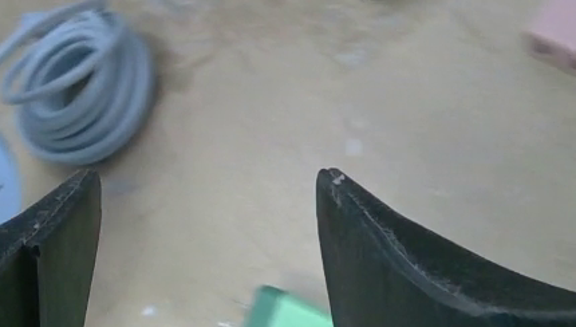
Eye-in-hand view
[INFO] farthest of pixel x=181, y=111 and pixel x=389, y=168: Pixel x=181, y=111
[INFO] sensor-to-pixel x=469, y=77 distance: 32cm
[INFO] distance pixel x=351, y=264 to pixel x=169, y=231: 25cm
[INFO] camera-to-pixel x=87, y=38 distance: 38cm
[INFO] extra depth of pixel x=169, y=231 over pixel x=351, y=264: 24cm
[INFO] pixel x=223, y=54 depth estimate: 38cm
